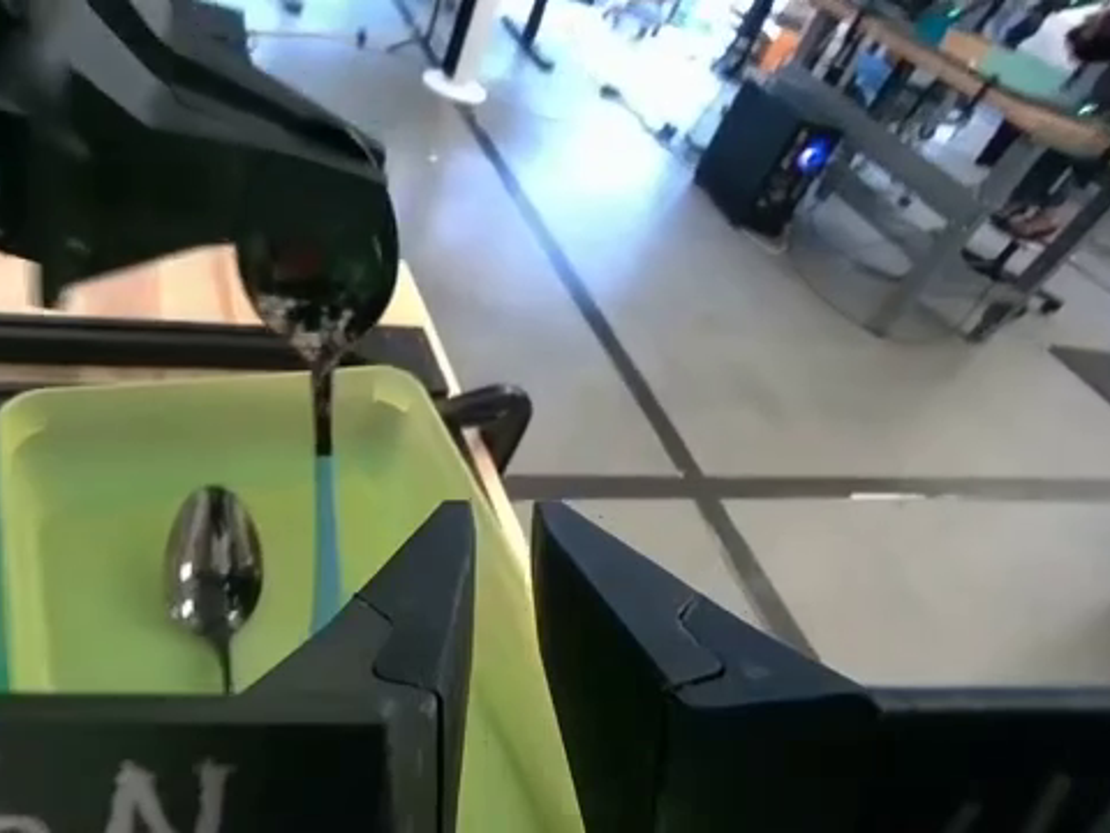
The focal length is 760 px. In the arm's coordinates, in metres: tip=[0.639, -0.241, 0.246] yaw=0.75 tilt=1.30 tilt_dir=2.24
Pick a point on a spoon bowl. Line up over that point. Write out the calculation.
Spoon bowl: pixel (211, 563)
Where the gripper would land: below the picture
Error right in the picture: about -0.060 m
Error up in the picture: about 0.143 m
Picture right, in the arm's axes = (cos(yaw), sin(yaw)) = (cos(0.75), sin(0.75)) = (0.732, 0.682)
Picture up, in the arm's axes = (-sin(yaw), cos(yaw)) = (-0.682, 0.732)
Move = error right * picture right + error up * picture up = -0.060 * (0.732, 0.682) + 0.143 * (-0.682, 0.732) = (-0.141, 0.064) m
New position = tip + move = (0.639, -0.241) + (-0.141, 0.064) = (0.498, -0.177) m
Distance to move = sqrt((-0.141)^2 + 0.064^2) = 0.155 m
Lined up before moving (within 0.02 m)? 0.155 >= 0.02, so no
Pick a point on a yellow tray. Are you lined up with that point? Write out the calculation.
Yellow tray: pixel (79, 500)
Where the gripper would land: below the picture
Error right in the picture: about -0.127 m
Error up in the picture: about 0.178 m
Picture right, in the arm's axes = (cos(yaw), sin(yaw)) = (cos(0.75), sin(0.75)) = (0.732, 0.682)
Picture up, in the arm's axes = (-sin(yaw), cos(yaw)) = (-0.682, 0.732)
Move = error right * picture right + error up * picture up = -0.127 * (0.732, 0.682) + 0.178 * (-0.682, 0.732) = (-0.214, 0.044) m
New position = tip + move = (0.639, -0.241) + (-0.214, 0.044) = (0.425, -0.197) m
Distance to move = sqrt((-0.214)^2 + 0.044^2) = 0.218 m
Lined up (within 0.02 m)? 0.218 >= 0.02, so no
